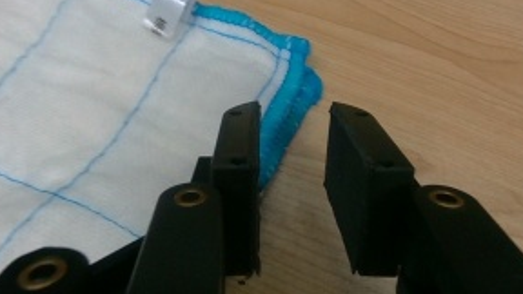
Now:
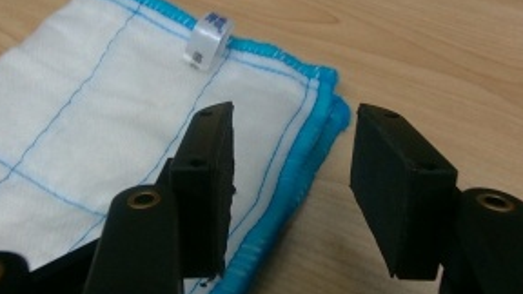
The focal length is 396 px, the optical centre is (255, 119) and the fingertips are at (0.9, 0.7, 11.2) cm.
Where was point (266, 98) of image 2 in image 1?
[235, 68]
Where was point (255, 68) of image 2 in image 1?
[223, 36]
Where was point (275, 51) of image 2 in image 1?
[244, 20]
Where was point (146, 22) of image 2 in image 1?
out of view
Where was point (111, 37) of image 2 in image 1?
out of view
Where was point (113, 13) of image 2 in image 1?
out of view
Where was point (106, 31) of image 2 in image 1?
out of view
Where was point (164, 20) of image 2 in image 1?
out of view
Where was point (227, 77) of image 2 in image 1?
[193, 45]
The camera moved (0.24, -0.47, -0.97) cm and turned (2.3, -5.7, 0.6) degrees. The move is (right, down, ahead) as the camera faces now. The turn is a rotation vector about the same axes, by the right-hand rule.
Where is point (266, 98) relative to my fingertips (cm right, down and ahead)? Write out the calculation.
In image 1: (235, 68)
Lens distortion: small
With the camera's turn undone = (235, 68) rotated by (-2.3, 5.7, -0.6) degrees = (274, 84)
Shift in y = 84 - 98 = -14 px
Pixels from centre = 84 - 119 = -35 px
Depth = (focal length * move down - pixels from centre * move ahead) / shift = (396 * (-0.47) - (-35) * (-0.97)) / (-14) = (-186.12 - 33.95) / (-14) = -220.07 / (-14) = 15.7 cm
Right of the camera = (x - centre x) * depth / focal length = (266 - 255) * 15.7 / 396 = 0.4 cm
Down from the camera = (y - centre y) * depth / focal length = (98 - 119) * 15.7 / 396 = -0.8 cm
From the fingertips = (right, down, depth) - fingertips = (0.4, -0.8, 15.7) - (0.9, 0.7, 11.2) = (-0.5, -1.5, 4.5) cm
Between the fingers? no
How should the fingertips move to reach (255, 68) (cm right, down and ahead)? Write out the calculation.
In image 1: (223, 36)
Lens distortion: small
With the camera's turn undone = (223, 36) rotated by (-2.3, 5.7, -0.6) degrees = (262, 53)
Shift in y = 53 - 68 = -15 px
Pixels from centre = 53 - 119 = -66 px
Depth = (focal length * move down - pixels from centre * move ahead) / shift = (396 * (-0.47) - (-66) * (-0.97)) / (-15) = (-186.12 - 64.02) / (-15) = -250.14 / (-15) = 16.7 cm
Right of the camera = (x - centre x) * depth / focal length = (255 - 255) * 16.7 / 396 = 0.0 cm
Down from the camera = (y - centre y) * depth / focal length = (68 - 119) * 16.7 / 396 = -2.2 cm
From the fingertips = (right, down, depth) - fingertips = (0.0, -2.2, 16.7) - (0.9, 0.7, 11.2) = (-0.9, -2.9, 5.5) cm
Between the fingers? no
